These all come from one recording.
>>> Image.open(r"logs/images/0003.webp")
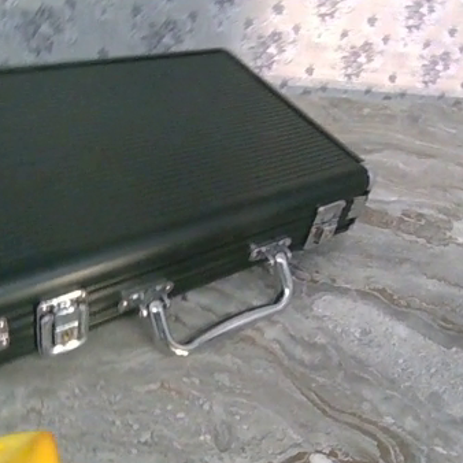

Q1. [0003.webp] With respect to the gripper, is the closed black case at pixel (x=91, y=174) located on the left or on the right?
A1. Going by the photo, left.

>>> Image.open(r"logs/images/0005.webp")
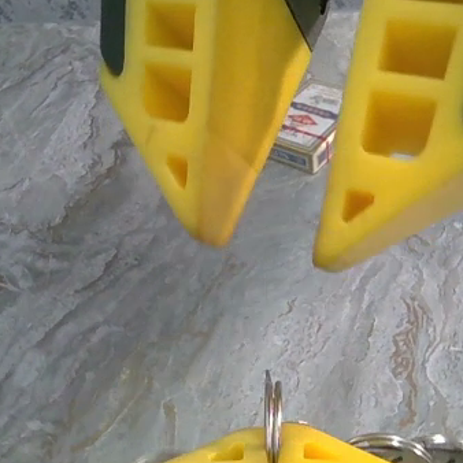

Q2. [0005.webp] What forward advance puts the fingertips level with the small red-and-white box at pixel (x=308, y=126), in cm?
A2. 32.8 cm or so.

